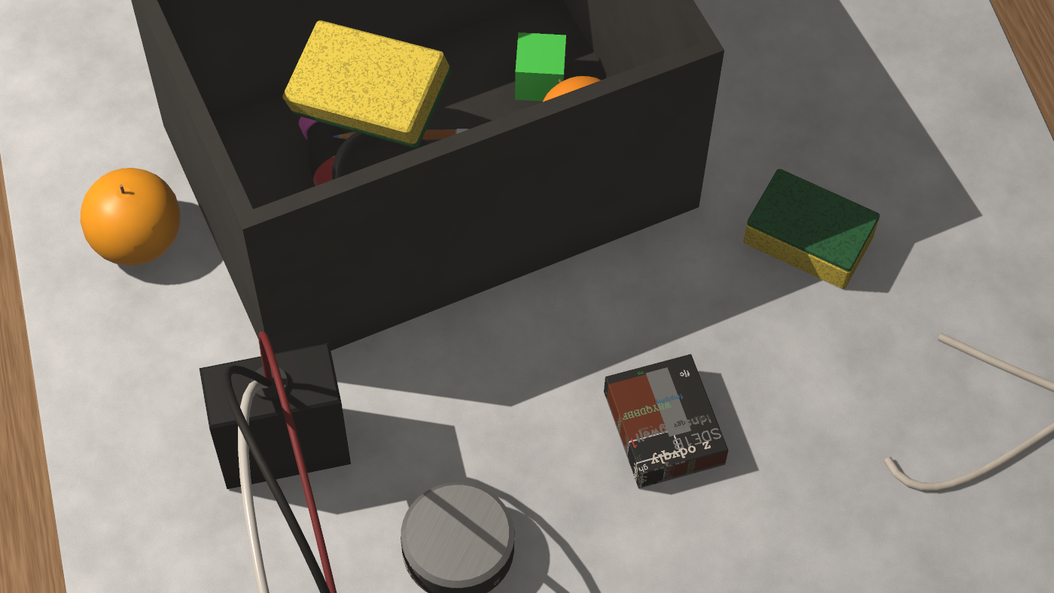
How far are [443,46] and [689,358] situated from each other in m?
0.378

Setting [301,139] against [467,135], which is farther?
[301,139]

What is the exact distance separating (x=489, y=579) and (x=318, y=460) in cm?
16.6

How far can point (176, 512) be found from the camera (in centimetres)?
154.2

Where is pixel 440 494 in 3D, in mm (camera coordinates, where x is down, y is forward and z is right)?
(149, 1514, -65)

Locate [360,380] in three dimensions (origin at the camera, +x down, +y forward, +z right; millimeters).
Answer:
(67, 1600, -133)

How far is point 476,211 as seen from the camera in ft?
5.020

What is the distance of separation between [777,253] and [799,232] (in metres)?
0.031

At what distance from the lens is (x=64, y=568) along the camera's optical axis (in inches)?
59.83

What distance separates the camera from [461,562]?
1.487 metres

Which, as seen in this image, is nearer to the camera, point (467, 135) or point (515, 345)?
point (467, 135)

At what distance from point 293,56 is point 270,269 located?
28.8 cm

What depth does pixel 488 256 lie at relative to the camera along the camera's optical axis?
159.7 centimetres

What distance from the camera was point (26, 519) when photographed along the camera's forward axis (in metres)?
2.536

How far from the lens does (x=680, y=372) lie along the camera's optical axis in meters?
1.575

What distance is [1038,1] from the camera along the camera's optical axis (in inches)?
116.43

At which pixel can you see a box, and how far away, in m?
(665, 421), 1.554 m
